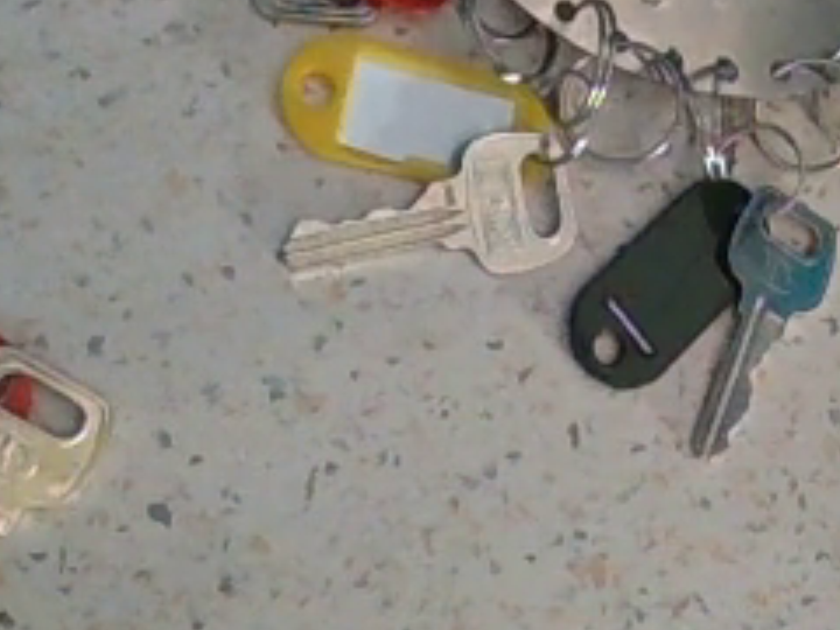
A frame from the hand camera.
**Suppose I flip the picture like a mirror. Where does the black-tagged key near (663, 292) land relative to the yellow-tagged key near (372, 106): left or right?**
left

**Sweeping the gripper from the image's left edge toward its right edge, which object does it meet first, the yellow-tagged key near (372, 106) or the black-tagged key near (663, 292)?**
the yellow-tagged key

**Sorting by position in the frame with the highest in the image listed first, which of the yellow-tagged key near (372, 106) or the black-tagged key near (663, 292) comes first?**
the yellow-tagged key

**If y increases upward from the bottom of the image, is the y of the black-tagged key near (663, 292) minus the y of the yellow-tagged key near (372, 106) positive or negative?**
negative

